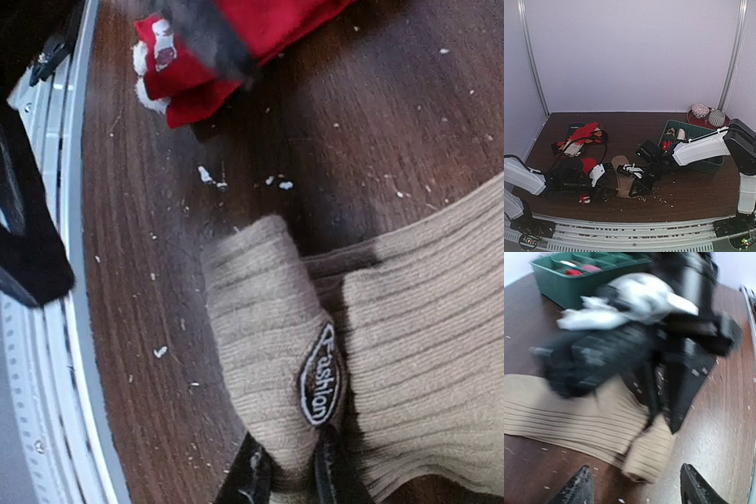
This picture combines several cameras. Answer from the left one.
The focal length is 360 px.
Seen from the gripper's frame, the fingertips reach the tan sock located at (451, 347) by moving 1.6 inches to the right, 1.2 inches up and 0.1 inches forward.
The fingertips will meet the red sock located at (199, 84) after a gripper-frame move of 1.4 inches to the left, 3.8 inches up and 3.1 inches forward.
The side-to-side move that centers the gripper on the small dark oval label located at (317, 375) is 0.2 inches to the right.
